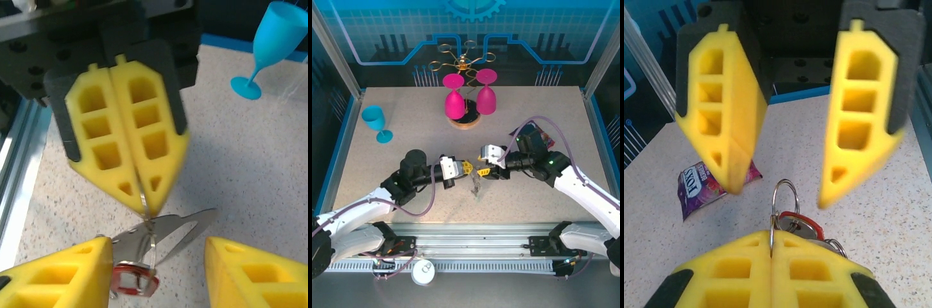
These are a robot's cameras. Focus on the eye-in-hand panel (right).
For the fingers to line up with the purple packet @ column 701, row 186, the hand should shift 5.2 inches left.
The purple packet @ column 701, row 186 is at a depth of 18.2 inches.
